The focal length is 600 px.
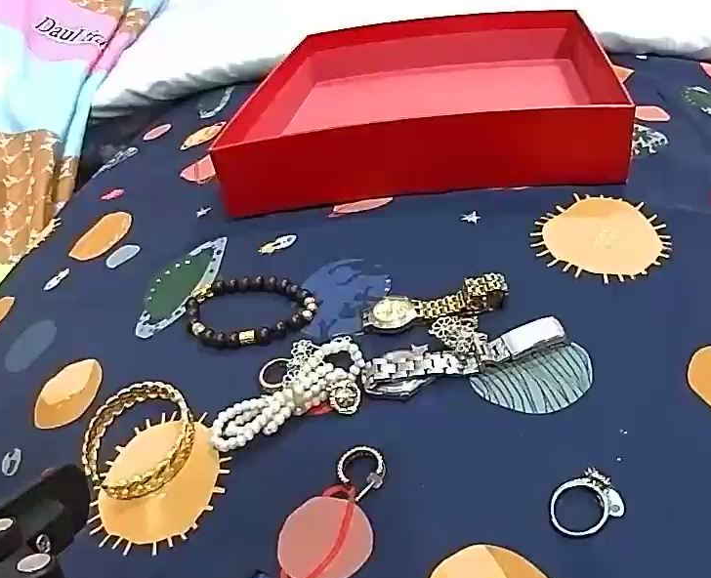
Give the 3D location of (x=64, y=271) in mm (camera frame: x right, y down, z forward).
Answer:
(-207, -21, 394)

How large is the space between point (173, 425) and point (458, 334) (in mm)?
132

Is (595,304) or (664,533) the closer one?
(664,533)

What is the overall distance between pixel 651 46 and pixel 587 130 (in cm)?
25.5

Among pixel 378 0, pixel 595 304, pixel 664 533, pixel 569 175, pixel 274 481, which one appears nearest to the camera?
pixel 664 533

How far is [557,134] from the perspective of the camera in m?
0.308

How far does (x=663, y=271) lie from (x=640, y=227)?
3.6cm

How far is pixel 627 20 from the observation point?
1.612 ft

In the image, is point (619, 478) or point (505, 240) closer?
point (619, 478)

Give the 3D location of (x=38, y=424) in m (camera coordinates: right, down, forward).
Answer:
(-0.171, 0.059, 0.283)

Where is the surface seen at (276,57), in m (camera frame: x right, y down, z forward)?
(-0.086, -0.224, 0.557)

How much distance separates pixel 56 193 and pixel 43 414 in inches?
13.07

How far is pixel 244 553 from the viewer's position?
20.1 cm

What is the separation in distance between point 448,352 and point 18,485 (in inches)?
8.54

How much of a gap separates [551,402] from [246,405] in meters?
0.122

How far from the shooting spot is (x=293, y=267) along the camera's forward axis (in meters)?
0.323

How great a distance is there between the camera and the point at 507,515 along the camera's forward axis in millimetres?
187

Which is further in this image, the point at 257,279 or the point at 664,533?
the point at 257,279

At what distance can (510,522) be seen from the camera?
0.185m

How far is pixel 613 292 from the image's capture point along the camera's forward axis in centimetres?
25.7

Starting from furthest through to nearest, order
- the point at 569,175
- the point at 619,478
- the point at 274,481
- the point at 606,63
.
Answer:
the point at 606,63, the point at 569,175, the point at 274,481, the point at 619,478

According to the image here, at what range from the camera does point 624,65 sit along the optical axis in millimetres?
465

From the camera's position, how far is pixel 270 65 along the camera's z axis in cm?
56.2
